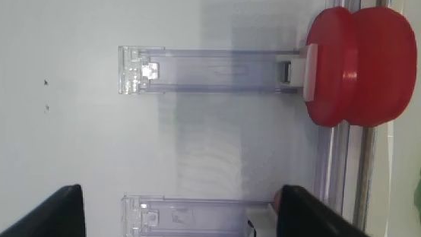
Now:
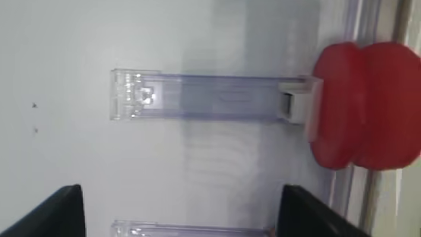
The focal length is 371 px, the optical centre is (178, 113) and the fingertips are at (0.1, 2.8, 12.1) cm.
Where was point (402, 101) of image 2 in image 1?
[392, 56]
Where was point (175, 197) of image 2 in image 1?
[181, 170]
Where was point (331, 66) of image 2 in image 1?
[324, 30]
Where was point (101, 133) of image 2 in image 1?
[110, 108]
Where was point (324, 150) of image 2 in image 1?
[321, 109]
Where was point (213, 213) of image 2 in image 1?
[217, 184]
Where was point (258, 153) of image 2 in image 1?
[258, 124]
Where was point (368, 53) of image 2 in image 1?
[358, 17]
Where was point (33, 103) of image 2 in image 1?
[43, 80]
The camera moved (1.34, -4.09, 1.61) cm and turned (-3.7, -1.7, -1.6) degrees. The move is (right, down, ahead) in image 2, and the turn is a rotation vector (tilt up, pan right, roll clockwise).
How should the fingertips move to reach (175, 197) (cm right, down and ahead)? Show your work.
Match in image 1: (181, 170)
Lens distortion: small
With the camera's turn undone = (181, 170) rotated by (3.7, 1.7, 1.6) degrees = (191, 146)
Disparity in y = 146 - 197 = -51 px
Pixels from centre = 146 - 113 = 33 px
Depth = (focal length × move down - pixels from centre × move ahead) / disparity = (371 × (-4.09) - 33 × 1.61) / (-51) = (-1517.39 - 53.13) / (-51) = -1570.52 / (-51) = 30.8 cm
Right of the camera = (x - centre x) × depth / focal length = (175 - 178) × 30.8 / 371 = -0.2 cm
Down from the camera = (y - centre y) × depth / focal length = (197 - 113) × 30.8 / 371 = 7.0 cm
From the fingertips = (right, down, depth) - fingertips = (-0.2, 7.0, 30.8) - (0.1, 2.8, 12.1) = (-0.3, 4.2, 18.7) cm
Between the fingers? no
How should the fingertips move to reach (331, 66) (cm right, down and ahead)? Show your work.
Match in image 1: (324, 30)
Lens distortion: small
With the camera's turn undone = (324, 30) rotated by (3.7, 1.7, 1.6) degrees = (342, 8)
Disparity in y = 8 - 66 = -58 px
Pixels from centre = 8 - 113 = -105 px
Depth = (focal length × move down - pixels from centre × move ahead) / disparity = (371 × (-4.09) - (-105) × 1.61) / (-58) = (-1517.39 - (-169.05)) / (-58) = -1348.34 / (-58) = 23.2 cm
Right of the camera = (x - centre x) × depth / focal length = (331 - 178) × 23.2 / 371 = 9.6 cm
Down from the camera = (y - centre y) × depth / focal length = (66 - 113) × 23.2 / 371 = -2.9 cm
From the fingertips = (right, down, depth) - fingertips = (9.6, -2.9, 23.2) - (0.1, 2.8, 12.1) = (9.5, -5.7, 11.1) cm
Between the fingers? no
